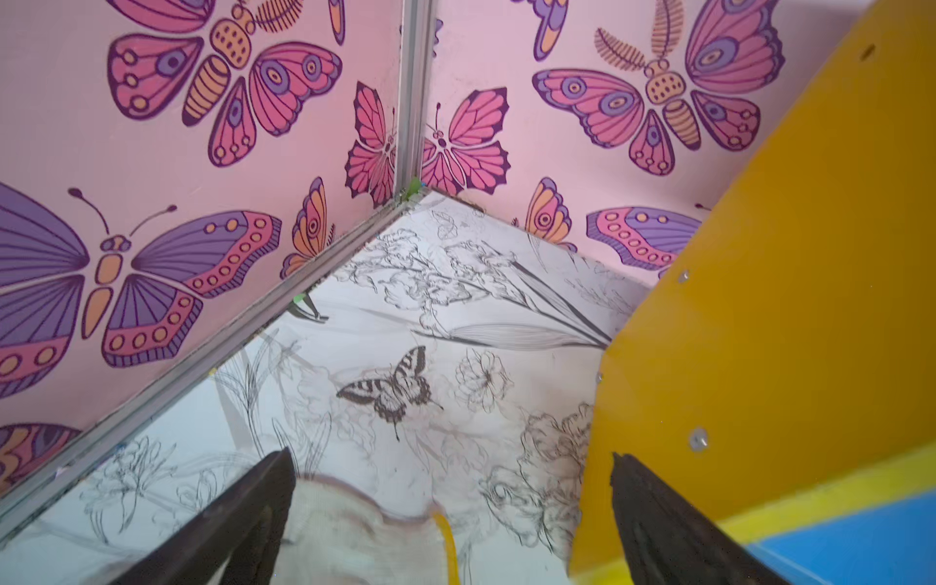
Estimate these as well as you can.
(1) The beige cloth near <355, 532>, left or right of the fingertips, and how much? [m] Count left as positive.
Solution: 0.064
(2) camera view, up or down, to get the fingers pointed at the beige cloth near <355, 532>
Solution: down
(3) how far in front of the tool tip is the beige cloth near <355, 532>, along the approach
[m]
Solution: 0.063
